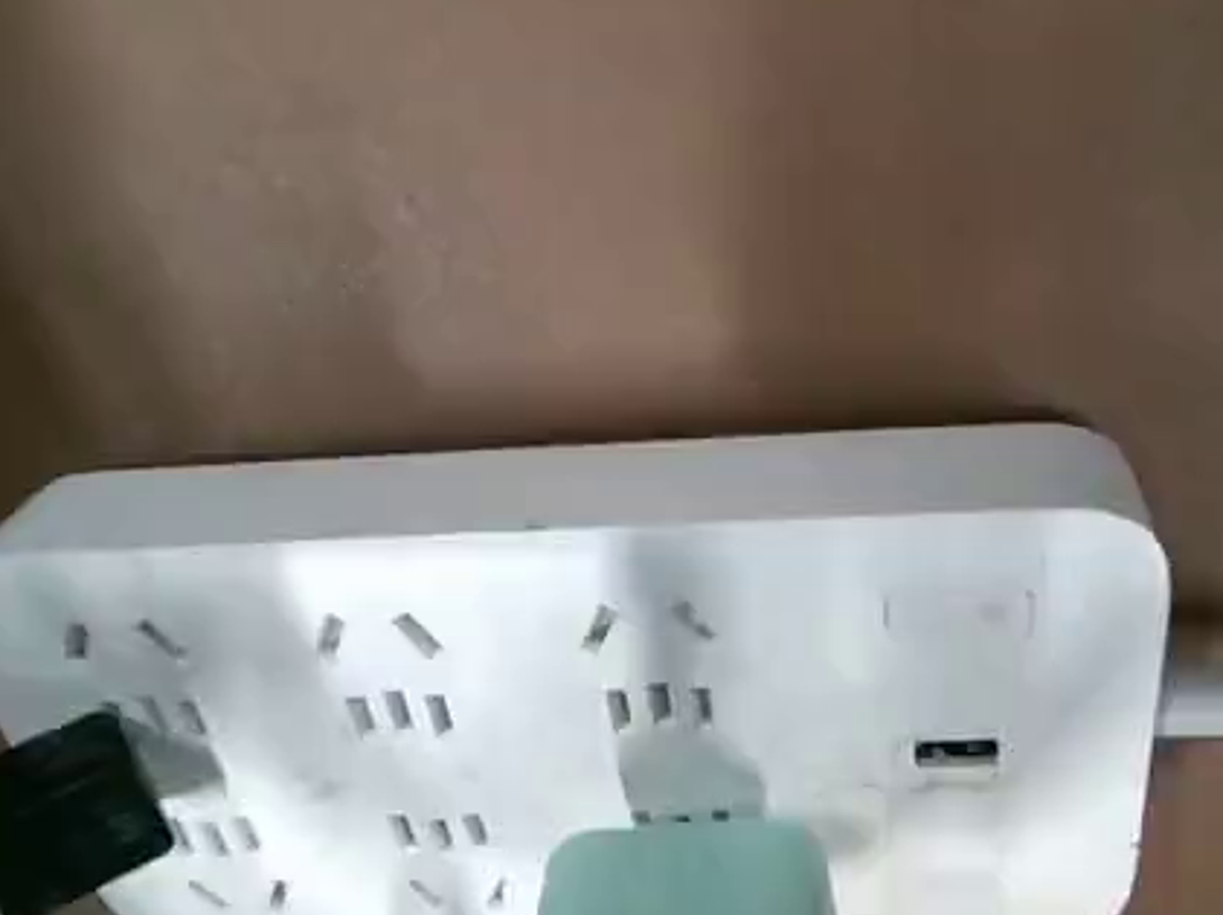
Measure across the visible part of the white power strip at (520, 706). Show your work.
Actual size ≈ 18.0 cm
Endpoints: (3, 729), (1158, 678)
Size in pixels = √((1158 - 3)² + (729 - 678)²) = 1156 px
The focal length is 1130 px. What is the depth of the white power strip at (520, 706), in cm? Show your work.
Depth = focal length × actual size / size in pixels = 1130 × 18.0 / 1156 = 17.6 cm
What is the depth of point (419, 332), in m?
0.168
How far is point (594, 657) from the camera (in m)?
0.164
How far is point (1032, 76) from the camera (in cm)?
14.5
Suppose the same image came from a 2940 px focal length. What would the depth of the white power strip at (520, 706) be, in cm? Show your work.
Depth = focal length × actual size / size in pixels = 2940 × 18.0 / 1156 = 45.8 cm
